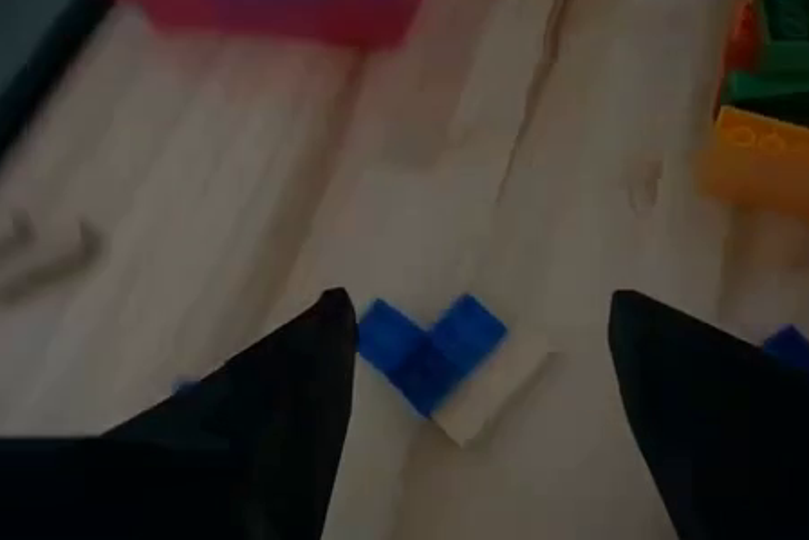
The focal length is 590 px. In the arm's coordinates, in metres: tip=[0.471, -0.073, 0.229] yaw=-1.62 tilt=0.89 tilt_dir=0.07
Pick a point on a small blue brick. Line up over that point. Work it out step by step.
Small blue brick: at (392, 335)
Going straight down, the gripper lands at: (518, 475)
Offset right in the image ≈ -0.065 m
Offset up in the image ≈ 0.070 m
Image right, in the arm's axes = (cos(yaw), sin(yaw)) = (cos(-1.62), sin(-1.62)) = (-0.049, -0.999)
Image up, in the arm's axes = (-sin(yaw), cos(yaw)) = (0.999, -0.049)
Move = offset right × image right + offset up × image up = -0.065 × (-0.049, -0.999) + 0.070 × (0.999, -0.049) = (0.073, 0.062) m
New position = tip + move = (0.471, -0.073) + (0.073, 0.062) = (0.544, -0.011) m
Distance to move = √(0.073² + 0.062²) = 0.096 m
Lined up before moving (within 0.02 m)? 0.096 ≥ 0.02, so no
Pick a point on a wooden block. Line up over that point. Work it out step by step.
Wooden block: at (67, 248)
Going straight down, the gripper lands at: (518, 475)
Offset right in the image ≈ -0.302 m
Offset up in the image ≈ 0.148 m
Image right, in the arm's axes = (cos(yaw), sin(yaw)) = (cos(-1.62), sin(-1.62)) = (-0.049, -0.999)
Image up, in the arm's axes = (-sin(yaw), cos(yaw)) = (0.999, -0.049)
Move = offset right × image right + offset up × image up = -0.302 × (-0.049, -0.999) + 0.148 × (0.999, -0.049) = (0.163, 0.294) m
New position = tip + move = (0.471, -0.073) + (0.163, 0.294) = (0.634, 0.221) m
Distance to move = √(0.163² + 0.294²) = 0.336 m
Lined up before moving (within 0.02 m)? 0.336 ≥ 0.02, so no
